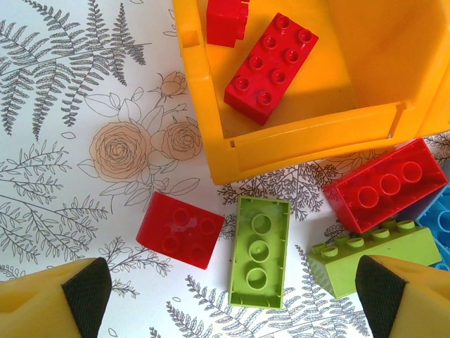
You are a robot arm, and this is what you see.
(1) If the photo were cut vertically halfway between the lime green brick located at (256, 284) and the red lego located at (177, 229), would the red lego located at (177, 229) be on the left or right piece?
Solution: left
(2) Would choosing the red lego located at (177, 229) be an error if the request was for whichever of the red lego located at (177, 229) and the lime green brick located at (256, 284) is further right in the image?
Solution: yes
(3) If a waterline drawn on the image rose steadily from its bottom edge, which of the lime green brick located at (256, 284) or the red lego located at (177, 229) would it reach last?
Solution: the red lego
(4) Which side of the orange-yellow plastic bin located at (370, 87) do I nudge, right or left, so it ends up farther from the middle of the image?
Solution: left
